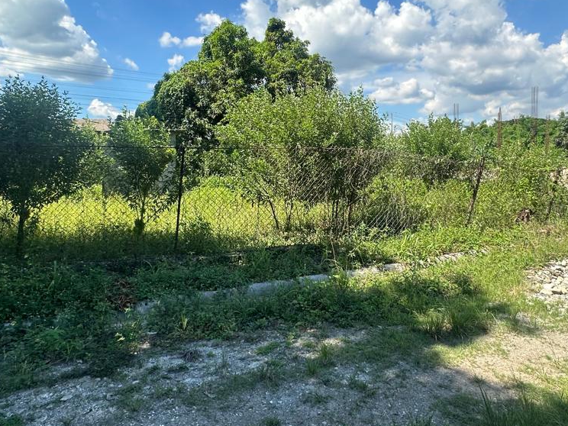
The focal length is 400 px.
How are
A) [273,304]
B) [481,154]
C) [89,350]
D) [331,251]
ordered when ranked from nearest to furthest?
[89,350], [273,304], [331,251], [481,154]

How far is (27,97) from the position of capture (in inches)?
193

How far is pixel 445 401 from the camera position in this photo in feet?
9.21

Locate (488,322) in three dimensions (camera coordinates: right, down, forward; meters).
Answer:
(2.06, 1.07, 4.14)

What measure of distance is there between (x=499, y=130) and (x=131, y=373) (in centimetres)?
2533

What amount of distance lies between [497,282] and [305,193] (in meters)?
3.05

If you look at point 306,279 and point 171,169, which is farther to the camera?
point 171,169

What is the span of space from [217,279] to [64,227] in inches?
108

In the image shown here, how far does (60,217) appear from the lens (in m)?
6.00

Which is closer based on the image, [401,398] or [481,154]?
[401,398]

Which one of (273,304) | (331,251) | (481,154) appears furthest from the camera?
(481,154)

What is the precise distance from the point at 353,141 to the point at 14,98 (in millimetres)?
5442

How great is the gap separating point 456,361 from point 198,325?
2.29m

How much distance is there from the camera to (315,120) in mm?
7099

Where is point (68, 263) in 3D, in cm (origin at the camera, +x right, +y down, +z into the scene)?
(-282, 63, 520)

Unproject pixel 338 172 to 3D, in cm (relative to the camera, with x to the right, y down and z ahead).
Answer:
(91, -71, 666)

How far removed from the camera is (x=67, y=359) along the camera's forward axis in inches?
126

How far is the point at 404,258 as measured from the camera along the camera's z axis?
20.8 feet

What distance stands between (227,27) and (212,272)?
17360mm

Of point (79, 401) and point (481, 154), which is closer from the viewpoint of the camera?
point (79, 401)

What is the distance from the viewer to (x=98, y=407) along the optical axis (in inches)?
103

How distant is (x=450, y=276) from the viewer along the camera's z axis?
213 inches

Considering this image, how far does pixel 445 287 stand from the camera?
5.04 metres
